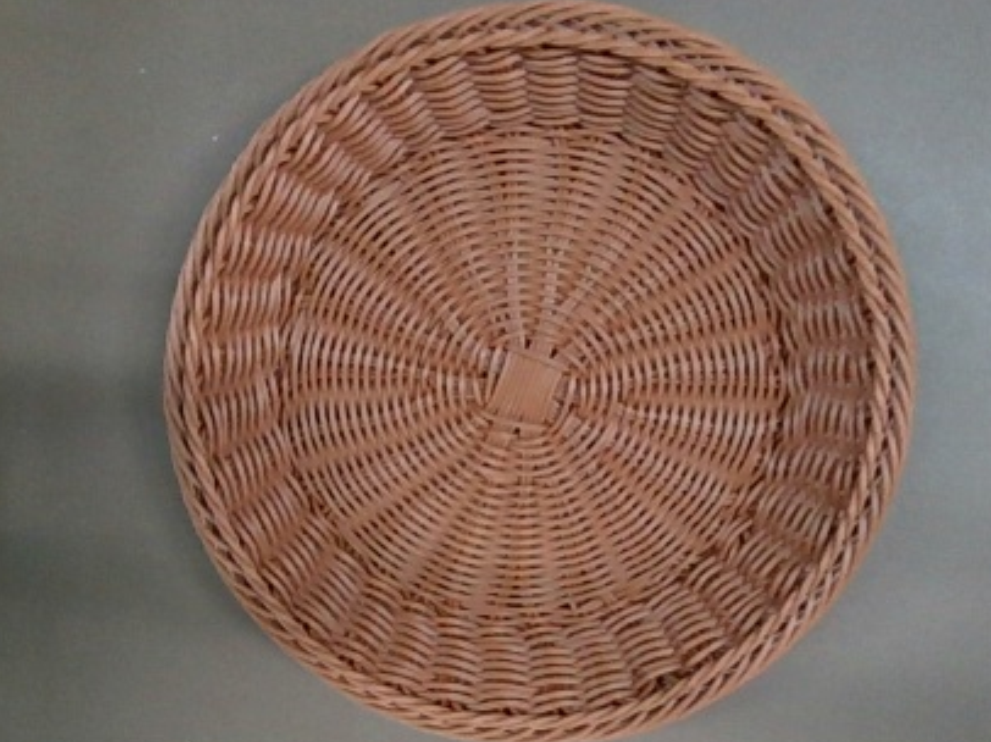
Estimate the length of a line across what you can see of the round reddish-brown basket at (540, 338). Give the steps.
Physical size ≈ 29.0 cm
Edges: (167, 373), (911, 373)
Size in the image = 911 − 167 = 744 px
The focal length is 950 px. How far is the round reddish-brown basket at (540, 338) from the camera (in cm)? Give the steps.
Distance from the camera = focal length × physical size ÷ size in the image = 950 × 29.0 ÷ 744 = 37.0 cm
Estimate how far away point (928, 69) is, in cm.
39.1
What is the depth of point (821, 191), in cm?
34.6
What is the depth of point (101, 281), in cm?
43.2
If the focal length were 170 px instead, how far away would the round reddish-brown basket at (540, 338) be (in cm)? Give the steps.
Distance from the camera = focal length × physical size ÷ size in the image = 170 × 29.0 ÷ 744 = 6.6 cm
